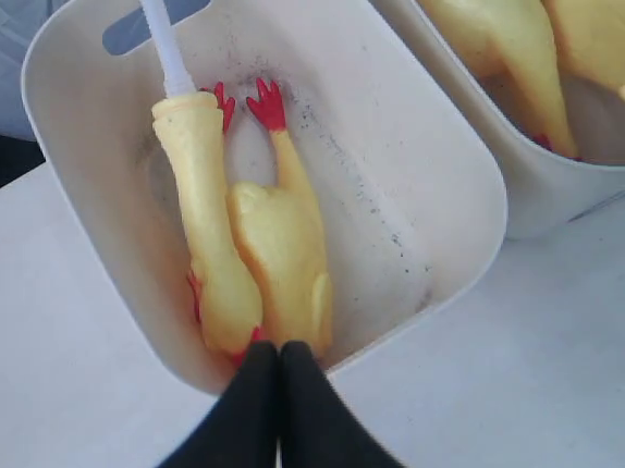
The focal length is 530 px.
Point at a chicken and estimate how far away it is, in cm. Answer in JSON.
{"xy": [191, 124], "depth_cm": 28.8}
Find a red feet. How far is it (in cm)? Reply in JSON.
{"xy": [268, 109], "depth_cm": 40.6}
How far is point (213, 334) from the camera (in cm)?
29.2
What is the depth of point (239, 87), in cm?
41.9
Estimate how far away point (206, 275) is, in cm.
29.2
